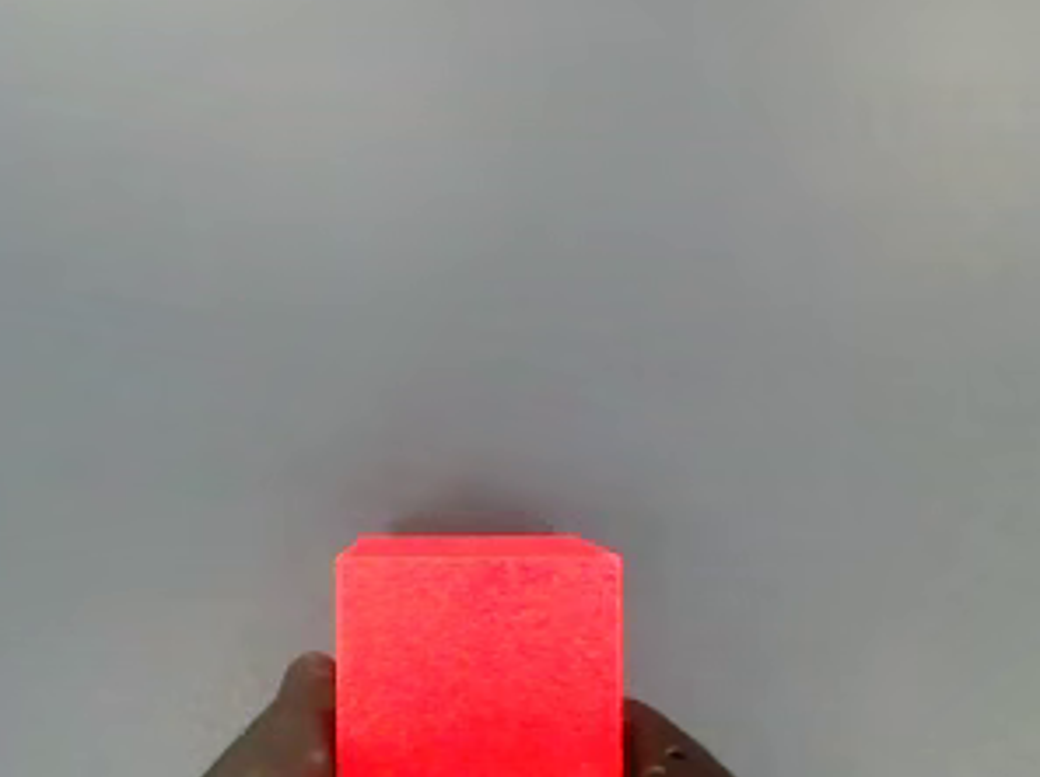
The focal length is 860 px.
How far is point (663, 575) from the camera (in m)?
0.148
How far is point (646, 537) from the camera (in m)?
0.149
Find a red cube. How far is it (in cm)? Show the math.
Location: (477, 684)
Edge pixels: (337, 689), (625, 689)
Apparent size = 625 - 337 = 288 px
Actual size ~ 3.8 cm
Distance from the camera = focal length * actual size / apparent size = 860 * 3.8 / 288 = 11.3 cm
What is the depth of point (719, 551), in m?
0.149
